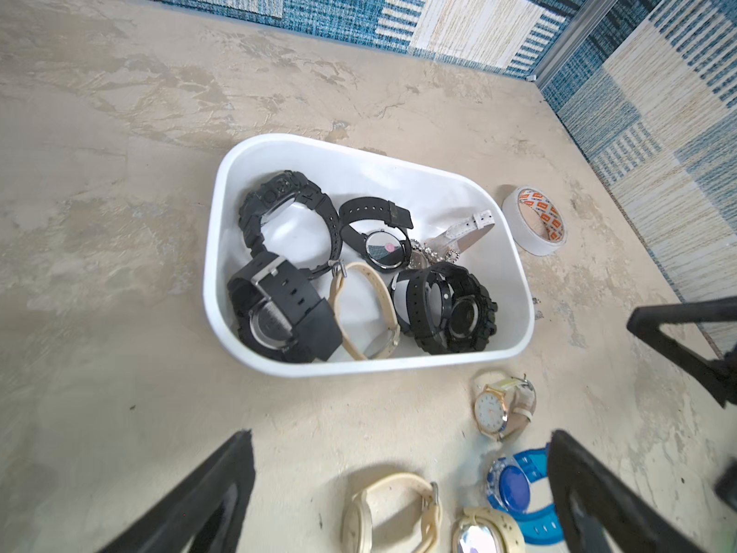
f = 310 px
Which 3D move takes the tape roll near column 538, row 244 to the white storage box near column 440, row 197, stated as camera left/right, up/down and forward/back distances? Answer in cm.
Left: 13.3 cm; up: 3.9 cm; back: 7.7 cm
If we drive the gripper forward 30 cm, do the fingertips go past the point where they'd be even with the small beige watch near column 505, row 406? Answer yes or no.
Yes
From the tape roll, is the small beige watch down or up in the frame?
Down
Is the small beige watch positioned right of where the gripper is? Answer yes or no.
Yes
